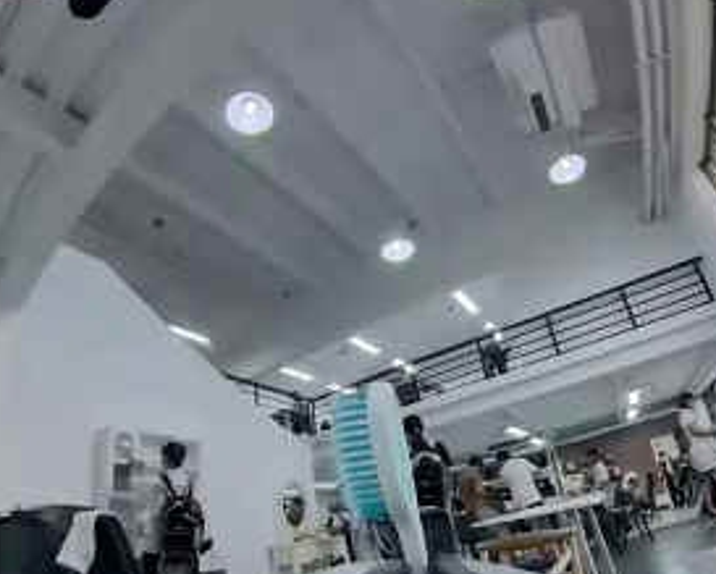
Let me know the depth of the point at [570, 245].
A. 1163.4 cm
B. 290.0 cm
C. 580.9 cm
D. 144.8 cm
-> C. 580.9 cm
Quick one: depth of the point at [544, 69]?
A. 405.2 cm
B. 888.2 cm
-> A. 405.2 cm
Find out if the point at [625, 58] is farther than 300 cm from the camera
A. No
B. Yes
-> B. Yes
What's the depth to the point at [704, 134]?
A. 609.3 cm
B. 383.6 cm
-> B. 383.6 cm
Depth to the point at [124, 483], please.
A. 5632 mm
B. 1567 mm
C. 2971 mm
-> C. 2971 mm
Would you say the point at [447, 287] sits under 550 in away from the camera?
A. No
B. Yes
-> B. Yes
